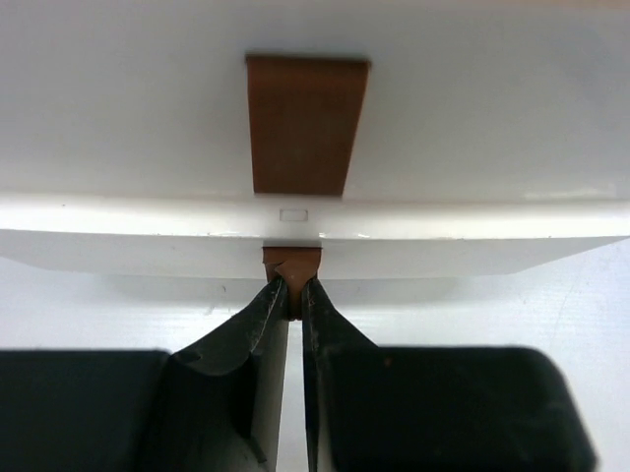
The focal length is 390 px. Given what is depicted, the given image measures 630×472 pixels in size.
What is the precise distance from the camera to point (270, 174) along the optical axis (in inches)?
4.54

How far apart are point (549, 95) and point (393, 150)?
0.041 metres

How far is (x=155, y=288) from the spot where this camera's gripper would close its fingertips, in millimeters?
149

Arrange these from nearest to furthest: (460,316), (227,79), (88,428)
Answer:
(88,428)
(227,79)
(460,316)

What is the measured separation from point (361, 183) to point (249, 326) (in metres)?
0.057

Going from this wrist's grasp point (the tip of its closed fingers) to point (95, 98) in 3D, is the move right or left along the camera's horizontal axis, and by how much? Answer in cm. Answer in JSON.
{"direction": "left", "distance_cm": 4.8}

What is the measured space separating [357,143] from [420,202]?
3.8 cm

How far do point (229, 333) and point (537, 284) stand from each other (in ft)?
0.881

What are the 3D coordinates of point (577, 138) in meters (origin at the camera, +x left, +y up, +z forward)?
(-0.076, 0.030, 0.108)

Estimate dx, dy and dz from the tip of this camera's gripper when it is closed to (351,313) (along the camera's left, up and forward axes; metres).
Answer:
(-0.033, -0.032, 0.116)

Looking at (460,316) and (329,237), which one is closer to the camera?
(329,237)

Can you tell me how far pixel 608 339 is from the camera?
275mm

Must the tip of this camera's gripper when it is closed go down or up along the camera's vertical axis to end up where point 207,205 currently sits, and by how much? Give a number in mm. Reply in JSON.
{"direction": "up", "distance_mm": 29}

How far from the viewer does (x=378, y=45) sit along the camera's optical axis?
8.4 centimetres

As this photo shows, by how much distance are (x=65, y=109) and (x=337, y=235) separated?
0.276 feet

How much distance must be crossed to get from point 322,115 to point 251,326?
0.055 meters

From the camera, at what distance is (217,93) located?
0.093 m

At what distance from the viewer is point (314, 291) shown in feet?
0.413

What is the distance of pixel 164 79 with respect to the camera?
90mm

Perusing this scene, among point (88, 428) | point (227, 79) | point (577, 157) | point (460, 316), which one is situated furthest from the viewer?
point (460, 316)

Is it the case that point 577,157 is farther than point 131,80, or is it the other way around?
point 577,157

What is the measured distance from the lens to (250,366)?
7.4cm

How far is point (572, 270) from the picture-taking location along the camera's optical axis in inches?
11.32

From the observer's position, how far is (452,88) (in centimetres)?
9.3

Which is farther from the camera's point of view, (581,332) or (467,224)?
(581,332)

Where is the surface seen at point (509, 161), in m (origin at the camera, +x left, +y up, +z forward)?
(-0.060, 0.024, 0.116)

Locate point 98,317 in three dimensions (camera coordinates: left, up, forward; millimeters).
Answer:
(140, -49, 251)
